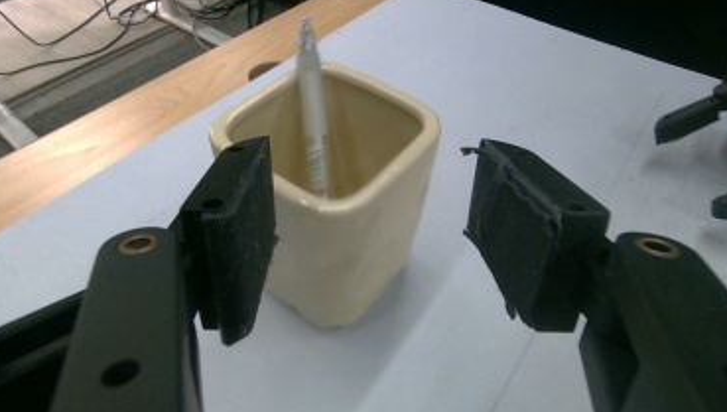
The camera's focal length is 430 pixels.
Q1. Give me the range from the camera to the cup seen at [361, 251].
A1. 7.1 inches.

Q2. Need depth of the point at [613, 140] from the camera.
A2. 14.1 inches.

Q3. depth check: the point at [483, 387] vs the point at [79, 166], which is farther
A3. The point at [79, 166].

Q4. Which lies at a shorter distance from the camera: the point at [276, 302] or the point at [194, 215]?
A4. The point at [194, 215].

